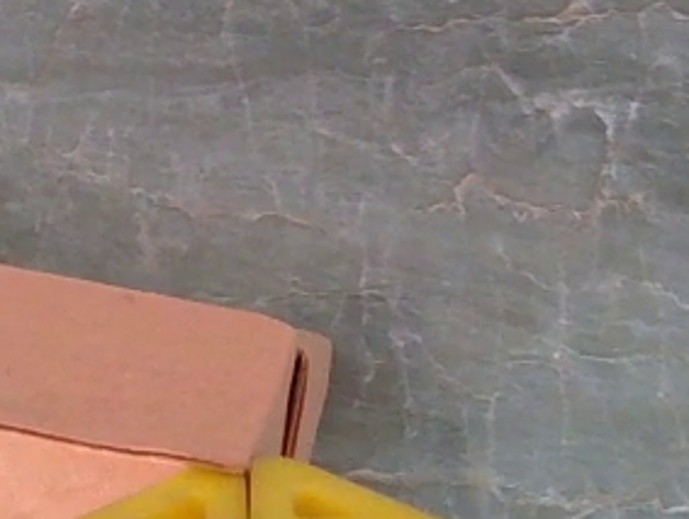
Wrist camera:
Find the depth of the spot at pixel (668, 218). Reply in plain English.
The distance between the lens and the spot at pixel (668, 218) is 22.9cm.
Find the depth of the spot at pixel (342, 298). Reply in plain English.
The distance between the lens and the spot at pixel (342, 298) is 22.8cm.
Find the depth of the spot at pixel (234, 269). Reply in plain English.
The distance between the lens and the spot at pixel (234, 269) is 22.8cm.
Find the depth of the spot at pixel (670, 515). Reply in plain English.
The distance between the lens and the spot at pixel (670, 515) is 22.4cm.
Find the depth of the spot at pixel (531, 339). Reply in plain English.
The distance between the lens and the spot at pixel (531, 339) is 22.7cm.
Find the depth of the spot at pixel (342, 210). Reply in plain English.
The distance between the lens and the spot at pixel (342, 210) is 22.9cm.
